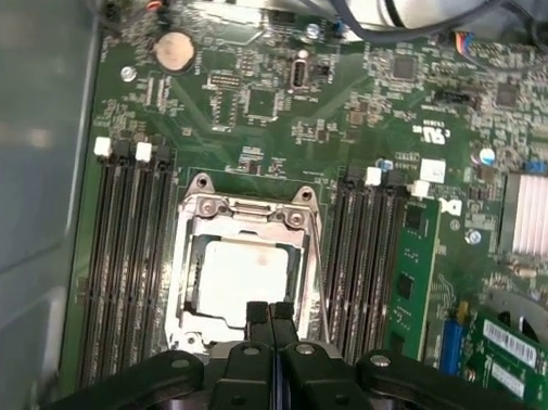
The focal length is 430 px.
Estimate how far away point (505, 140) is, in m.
0.232
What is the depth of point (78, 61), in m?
0.210
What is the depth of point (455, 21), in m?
0.221
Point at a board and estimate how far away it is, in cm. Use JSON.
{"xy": [413, 106], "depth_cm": 23.1}
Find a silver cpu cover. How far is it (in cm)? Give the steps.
Pixel: (242, 250)
Edge pixels: (173, 260), (318, 277)
Span in pixels = √((318 − 173)² + (277 − 260)²) = 146 px
Actual span ≈ 7.7 cm
Depth = focal length × actual span / span in pixels = 430 × 7.7 / 146 = 22.7 cm
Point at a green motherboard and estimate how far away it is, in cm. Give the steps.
Pixel: (408, 139)
Edge pixels: (83, 196), (521, 196)
Span in pixels = 521 − 83 = 438 px
Actual span ≈ 22.9 cm
Depth = focal length × actual span / span in pixels = 430 × 22.9 / 438 = 22.5 cm
